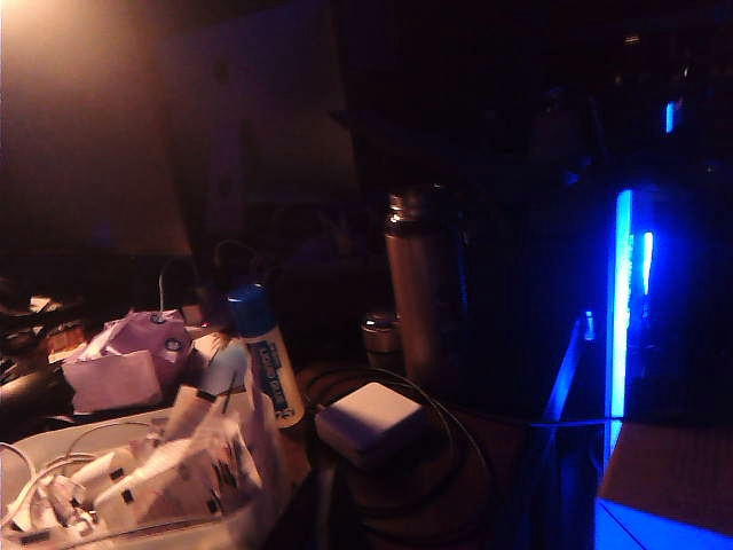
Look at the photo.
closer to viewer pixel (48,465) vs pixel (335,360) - Pixel (48,465)
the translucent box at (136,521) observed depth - 33.2 centimeters
